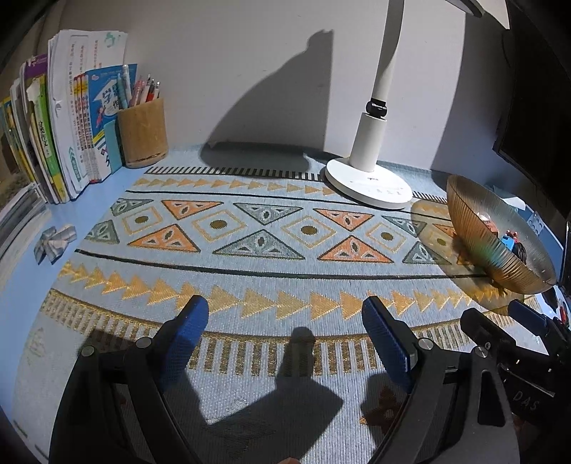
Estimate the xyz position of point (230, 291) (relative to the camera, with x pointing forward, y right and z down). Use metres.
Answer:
(0.169, -0.043, 0.043)

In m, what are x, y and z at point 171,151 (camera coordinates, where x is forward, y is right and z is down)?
(0.386, -0.231, -0.179)

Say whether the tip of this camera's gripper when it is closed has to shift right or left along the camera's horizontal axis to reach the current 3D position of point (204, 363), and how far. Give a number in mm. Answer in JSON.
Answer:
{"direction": "left", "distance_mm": 52}

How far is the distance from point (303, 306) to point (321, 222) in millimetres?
116

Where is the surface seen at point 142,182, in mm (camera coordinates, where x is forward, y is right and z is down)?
(286, -220, -87)

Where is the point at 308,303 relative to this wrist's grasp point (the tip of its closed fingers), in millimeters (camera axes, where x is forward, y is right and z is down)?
(38, 21, 17)

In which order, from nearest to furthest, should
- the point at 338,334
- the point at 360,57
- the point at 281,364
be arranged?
the point at 281,364 → the point at 338,334 → the point at 360,57

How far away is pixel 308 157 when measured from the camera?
40.3 centimetres

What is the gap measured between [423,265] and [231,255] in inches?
8.33

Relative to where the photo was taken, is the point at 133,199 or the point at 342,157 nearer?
the point at 133,199

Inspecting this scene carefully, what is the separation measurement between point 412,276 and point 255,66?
40.3 cm

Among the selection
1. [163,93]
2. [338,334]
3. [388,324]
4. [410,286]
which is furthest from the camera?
[163,93]

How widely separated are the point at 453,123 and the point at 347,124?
0.877 ft

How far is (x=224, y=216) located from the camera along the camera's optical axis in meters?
0.242

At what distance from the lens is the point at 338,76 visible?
309mm

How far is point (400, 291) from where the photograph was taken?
18.5 centimetres

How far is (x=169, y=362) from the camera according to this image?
2.53 inches

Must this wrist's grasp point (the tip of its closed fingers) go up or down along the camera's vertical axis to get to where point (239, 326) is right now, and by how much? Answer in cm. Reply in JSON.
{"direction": "down", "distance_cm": 2.9}

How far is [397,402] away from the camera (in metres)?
0.106

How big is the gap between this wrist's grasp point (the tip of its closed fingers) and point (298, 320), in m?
0.039

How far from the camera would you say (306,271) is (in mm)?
195

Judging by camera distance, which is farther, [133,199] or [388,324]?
[133,199]

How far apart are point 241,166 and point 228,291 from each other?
241mm

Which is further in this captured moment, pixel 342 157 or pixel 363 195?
pixel 342 157

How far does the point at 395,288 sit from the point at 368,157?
0.792 feet

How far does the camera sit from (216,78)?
0.310 metres

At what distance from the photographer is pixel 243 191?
0.941 feet
